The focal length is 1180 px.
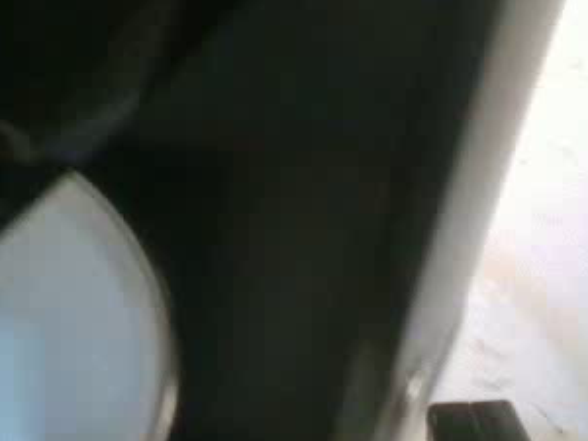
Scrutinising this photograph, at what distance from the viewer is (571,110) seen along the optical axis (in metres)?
0.340

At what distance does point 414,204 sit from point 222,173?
2.5 centimetres

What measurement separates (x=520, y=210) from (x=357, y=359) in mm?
154

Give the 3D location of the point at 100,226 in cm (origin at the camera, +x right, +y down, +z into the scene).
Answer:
(-2.5, 0.1, 15.3)

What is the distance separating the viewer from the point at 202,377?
184 millimetres

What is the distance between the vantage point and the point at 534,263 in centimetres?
30.2

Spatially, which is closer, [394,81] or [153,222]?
[394,81]

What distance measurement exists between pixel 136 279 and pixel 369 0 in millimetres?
48

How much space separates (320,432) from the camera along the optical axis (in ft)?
0.604

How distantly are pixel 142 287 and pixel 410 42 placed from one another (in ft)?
0.154

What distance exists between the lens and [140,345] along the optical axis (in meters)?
0.148

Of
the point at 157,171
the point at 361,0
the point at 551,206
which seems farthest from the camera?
the point at 551,206

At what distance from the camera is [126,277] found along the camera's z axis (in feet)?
0.494

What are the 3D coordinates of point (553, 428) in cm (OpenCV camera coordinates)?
(5.9, 4.8, 27.1)

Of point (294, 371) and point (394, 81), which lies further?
point (294, 371)

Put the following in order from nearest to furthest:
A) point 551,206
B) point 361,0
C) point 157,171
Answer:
1. point 361,0
2. point 157,171
3. point 551,206

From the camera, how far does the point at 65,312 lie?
0.532 ft

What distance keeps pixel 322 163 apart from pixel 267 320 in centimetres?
3.2

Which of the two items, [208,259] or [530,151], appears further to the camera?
[530,151]

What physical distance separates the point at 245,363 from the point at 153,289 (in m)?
0.032

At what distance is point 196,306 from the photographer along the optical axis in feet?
0.565

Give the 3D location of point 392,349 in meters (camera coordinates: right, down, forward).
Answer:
(0.015, 0.019, 0.174)

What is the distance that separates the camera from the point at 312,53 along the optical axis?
5.26 inches
